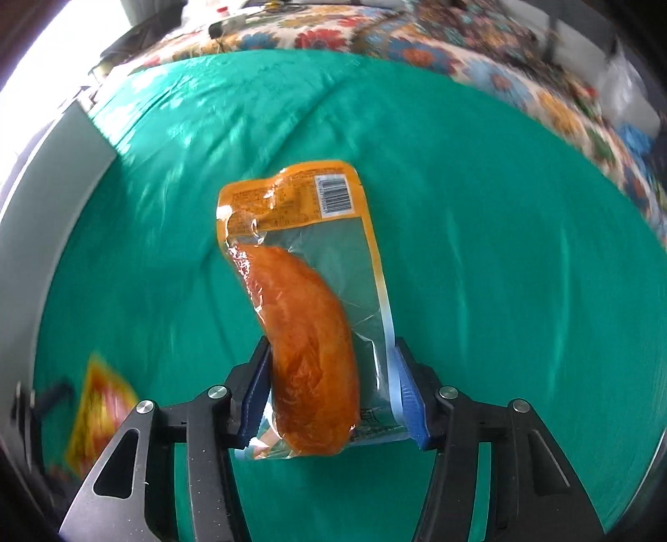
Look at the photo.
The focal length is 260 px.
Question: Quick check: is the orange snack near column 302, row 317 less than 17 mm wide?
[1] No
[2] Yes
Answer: 1

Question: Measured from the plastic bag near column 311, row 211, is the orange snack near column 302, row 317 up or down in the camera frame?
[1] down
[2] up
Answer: 1

